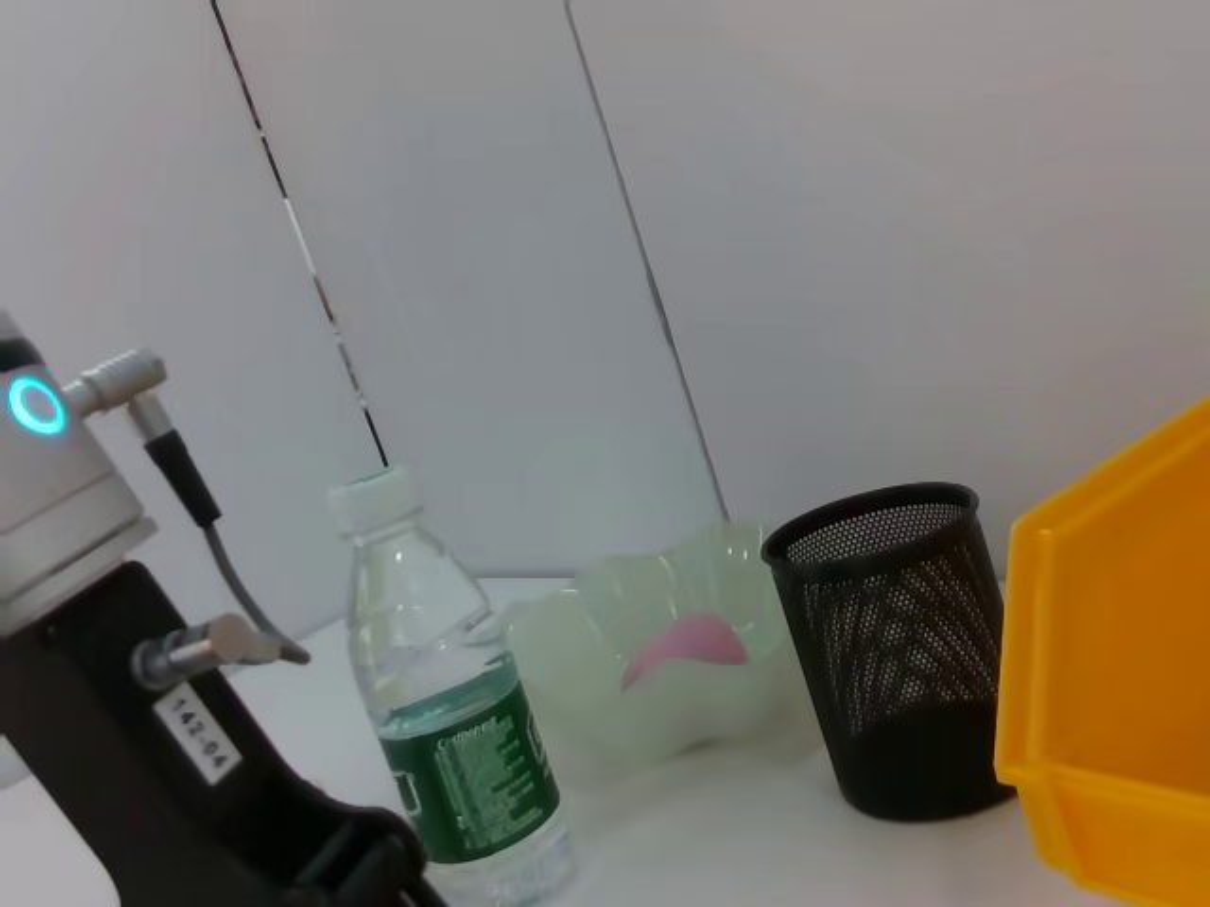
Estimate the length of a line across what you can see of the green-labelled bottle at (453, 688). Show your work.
True size ≈ 5.7 cm
Edge pixels: (371, 720), (514, 665)
Size in pixels = √((514 - 371)² + (720 - 665)²) = 153 px
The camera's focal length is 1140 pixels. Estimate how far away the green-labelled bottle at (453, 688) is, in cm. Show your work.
Depth = focal length × true size / size in pixels = 1140 × 5.7 / 153 = 42.5 cm
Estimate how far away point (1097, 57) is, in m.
0.493
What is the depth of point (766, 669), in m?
0.486
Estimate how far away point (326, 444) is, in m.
1.014
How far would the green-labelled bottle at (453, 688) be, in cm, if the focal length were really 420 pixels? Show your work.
Depth = focal length × true size / size in pixels = 420 × 5.7 / 153 = 15.6 cm
